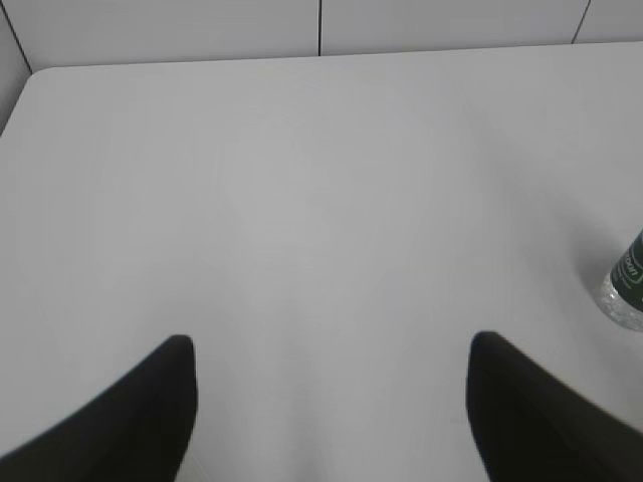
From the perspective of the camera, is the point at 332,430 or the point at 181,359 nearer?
the point at 181,359

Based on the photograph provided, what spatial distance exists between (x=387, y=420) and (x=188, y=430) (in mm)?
286

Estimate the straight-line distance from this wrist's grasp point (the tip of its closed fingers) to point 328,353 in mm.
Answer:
295

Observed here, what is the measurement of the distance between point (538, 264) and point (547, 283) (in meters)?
0.02

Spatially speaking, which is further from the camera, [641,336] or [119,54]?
[119,54]

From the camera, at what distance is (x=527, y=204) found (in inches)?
20.83

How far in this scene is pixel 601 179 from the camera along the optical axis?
55.9cm

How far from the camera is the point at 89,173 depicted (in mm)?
552

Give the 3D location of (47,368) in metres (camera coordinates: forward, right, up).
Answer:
(0.394, -0.216, -0.113)

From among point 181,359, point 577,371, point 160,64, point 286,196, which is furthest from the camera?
point 160,64

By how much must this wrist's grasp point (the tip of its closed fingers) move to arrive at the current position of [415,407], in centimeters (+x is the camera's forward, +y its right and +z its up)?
(25.8, 6.8, -10.3)

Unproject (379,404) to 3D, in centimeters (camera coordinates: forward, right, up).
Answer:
(37.8, 4.4, -13.7)

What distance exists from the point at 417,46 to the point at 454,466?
591 millimetres

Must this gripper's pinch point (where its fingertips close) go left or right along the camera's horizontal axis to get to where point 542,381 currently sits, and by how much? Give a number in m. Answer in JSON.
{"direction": "right", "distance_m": 0.039}

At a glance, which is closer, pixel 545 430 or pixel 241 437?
pixel 545 430

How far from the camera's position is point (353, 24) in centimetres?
70.7

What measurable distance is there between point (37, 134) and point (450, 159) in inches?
19.37

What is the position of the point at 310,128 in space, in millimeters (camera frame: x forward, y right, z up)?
(616, -14, 121)

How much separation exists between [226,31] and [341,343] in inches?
19.13

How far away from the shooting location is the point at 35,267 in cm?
46.1

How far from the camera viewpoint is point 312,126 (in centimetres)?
61.9

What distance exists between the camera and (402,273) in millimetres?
463

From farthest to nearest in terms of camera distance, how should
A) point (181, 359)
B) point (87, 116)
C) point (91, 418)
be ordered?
point (87, 116) > point (181, 359) > point (91, 418)

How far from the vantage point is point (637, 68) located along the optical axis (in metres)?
0.73

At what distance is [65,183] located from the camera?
54.0 cm

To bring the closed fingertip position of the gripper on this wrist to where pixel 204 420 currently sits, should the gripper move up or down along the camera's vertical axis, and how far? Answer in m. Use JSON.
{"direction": "down", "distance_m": 0.109}

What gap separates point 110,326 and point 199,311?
2.90 inches
